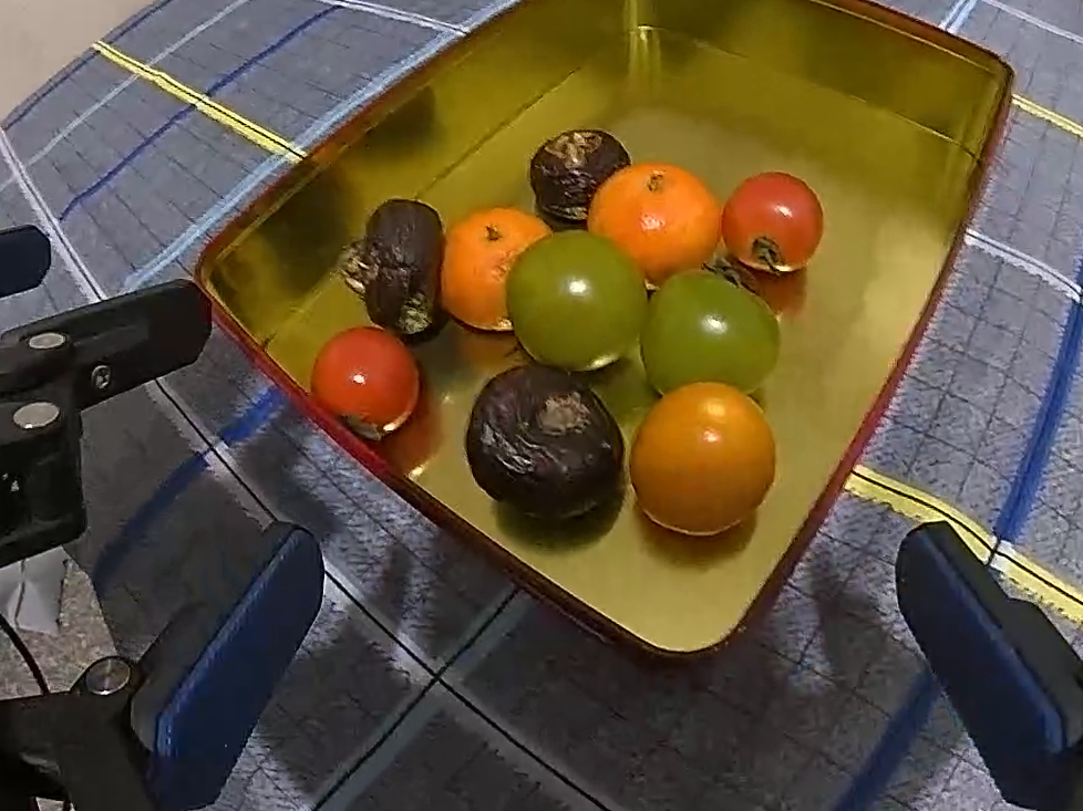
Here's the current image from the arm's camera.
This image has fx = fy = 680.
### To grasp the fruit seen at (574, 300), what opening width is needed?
Looks like 3.5 cm.

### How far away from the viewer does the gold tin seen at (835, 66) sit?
Around 26.0 cm.

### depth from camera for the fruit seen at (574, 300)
The fruit seen at (574, 300) sits about 16.5 cm away.

